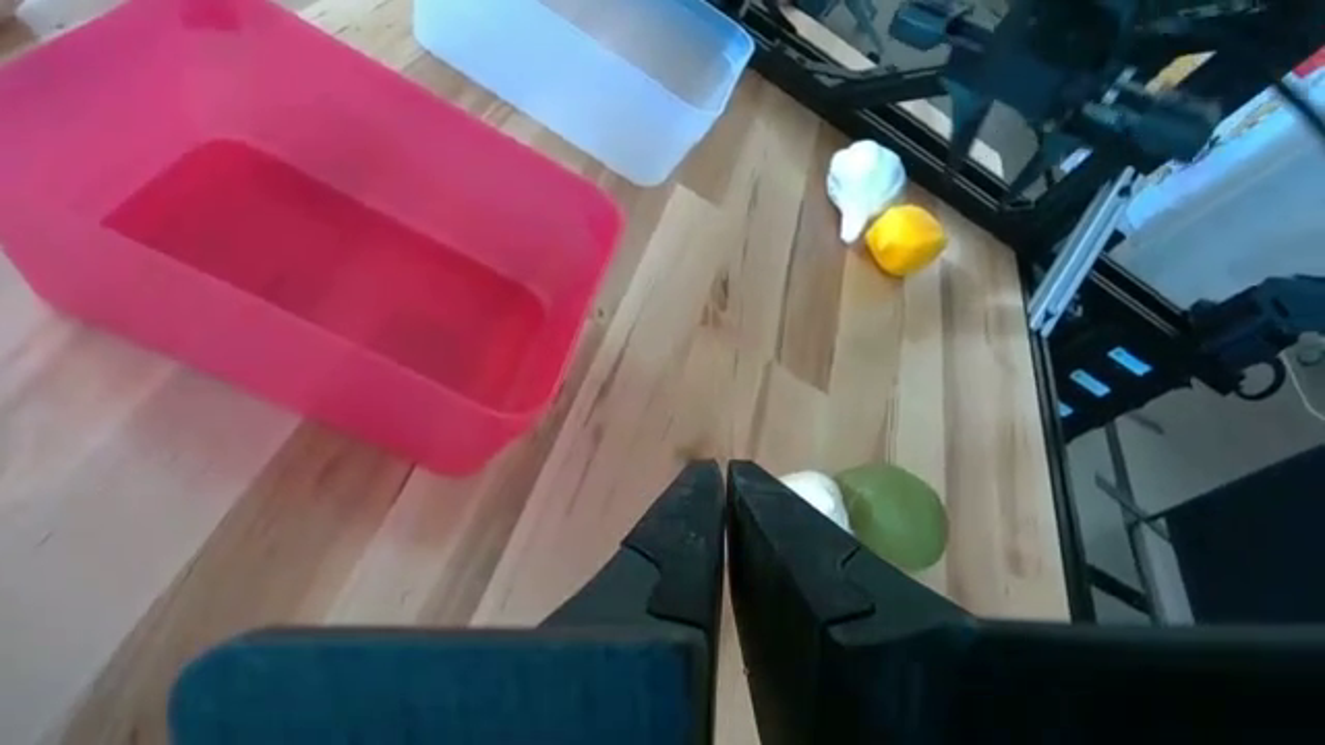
### Is the yellow lemon wider than 10 cm across? Return a boolean.
false

### Toward the green fruit near (x=895, y=508), does the yellow lemon need to move up or down in the image?
down

### The green fruit near (x=895, y=508) is fixed in place. Closer to the camera or farther from it: which way does the yellow lemon have to go to reach it?
closer

